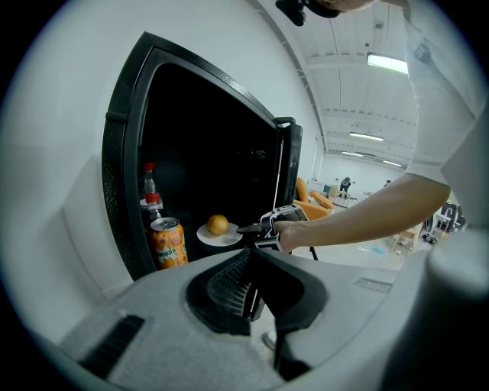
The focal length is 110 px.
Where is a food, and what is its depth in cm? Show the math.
Pixel: (218, 224)
Edge pixels: (207, 224), (228, 224)
Size in the image = 228 - 207 = 21 px
Physical size ≈ 7.0 cm
Distance from the camera = focal length · physical size / size in the image = 110 · 7.0 / 21 = 36.7 cm
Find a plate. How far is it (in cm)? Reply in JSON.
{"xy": [206, 237], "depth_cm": 35.0}
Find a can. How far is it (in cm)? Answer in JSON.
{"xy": [166, 237], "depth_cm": 16.6}
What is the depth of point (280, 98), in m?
1.03
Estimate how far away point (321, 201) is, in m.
1.87
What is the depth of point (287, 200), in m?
0.34
